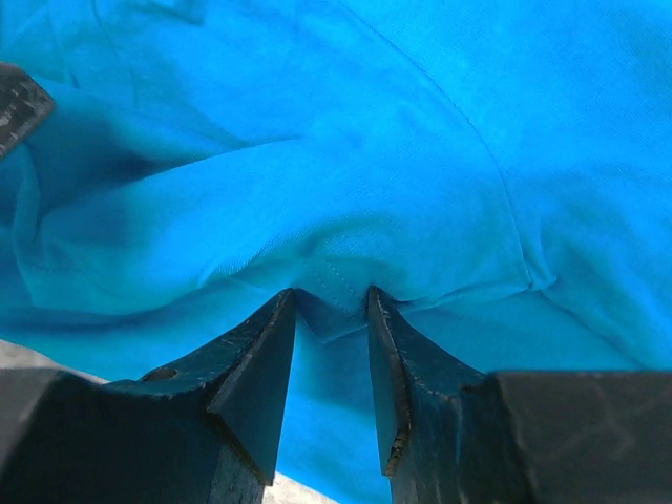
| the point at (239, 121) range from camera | 14.0 centimeters |
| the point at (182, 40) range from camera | 13.9 centimeters |
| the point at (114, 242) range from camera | 14.5 centimeters |
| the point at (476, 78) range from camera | 12.1 centimeters |
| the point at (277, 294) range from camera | 14.2 centimeters |
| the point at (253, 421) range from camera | 8.8 centimeters |
